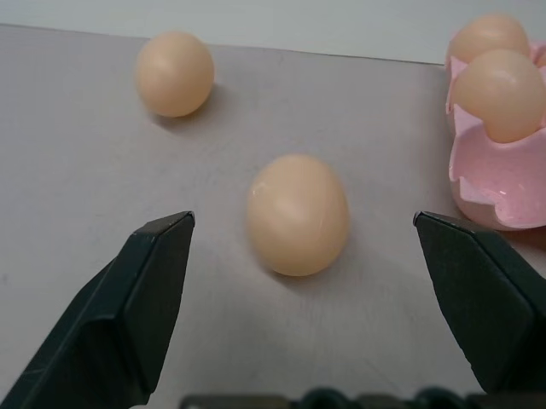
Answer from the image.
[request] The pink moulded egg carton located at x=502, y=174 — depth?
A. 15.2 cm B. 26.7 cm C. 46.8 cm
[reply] A
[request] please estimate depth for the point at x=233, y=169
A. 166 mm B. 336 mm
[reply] A
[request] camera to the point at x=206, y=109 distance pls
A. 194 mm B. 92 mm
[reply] A
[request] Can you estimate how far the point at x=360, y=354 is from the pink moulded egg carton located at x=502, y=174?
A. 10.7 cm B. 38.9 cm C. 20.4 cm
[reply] A
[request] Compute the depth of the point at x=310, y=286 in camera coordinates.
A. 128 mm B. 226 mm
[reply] A
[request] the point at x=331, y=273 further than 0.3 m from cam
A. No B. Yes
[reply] A
